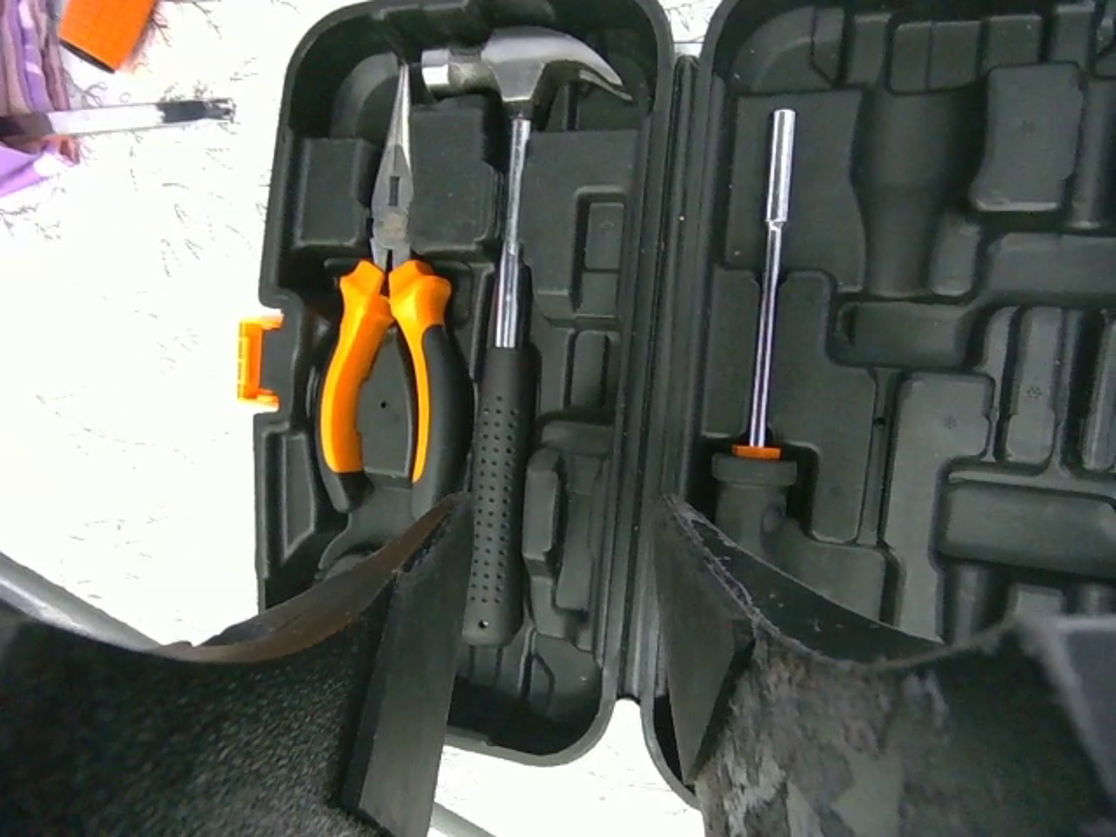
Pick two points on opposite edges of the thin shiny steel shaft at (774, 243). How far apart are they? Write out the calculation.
Actual size ≈ 10.0 cm
Edges: (759, 447), (784, 110)
Apparent size = √((784 - 759)² + (447 - 110)²) = 338 px
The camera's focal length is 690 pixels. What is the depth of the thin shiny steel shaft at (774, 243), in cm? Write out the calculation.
Distance = focal length × actual size / apparent size = 690 × 10.0 / 338 = 20.4 cm
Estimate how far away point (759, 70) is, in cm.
21.0
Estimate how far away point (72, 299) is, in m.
0.33
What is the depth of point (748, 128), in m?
0.21
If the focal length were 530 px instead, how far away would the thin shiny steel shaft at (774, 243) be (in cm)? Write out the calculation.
Distance = focal length × actual size / apparent size = 530 × 10.0 / 338 = 15.7 cm
